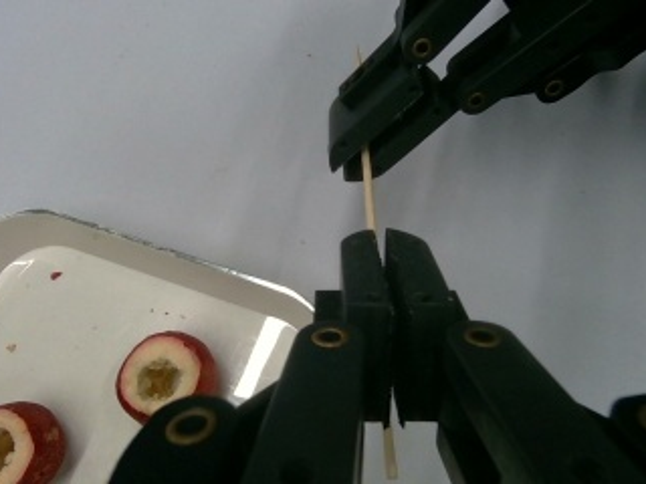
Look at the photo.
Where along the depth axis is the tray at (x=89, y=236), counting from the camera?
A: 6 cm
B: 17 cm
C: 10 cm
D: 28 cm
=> B
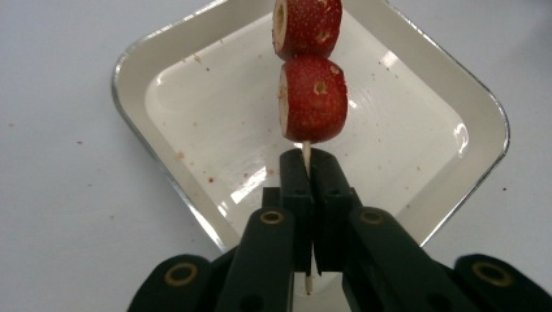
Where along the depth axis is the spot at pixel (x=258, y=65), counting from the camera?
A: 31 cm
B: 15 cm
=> B
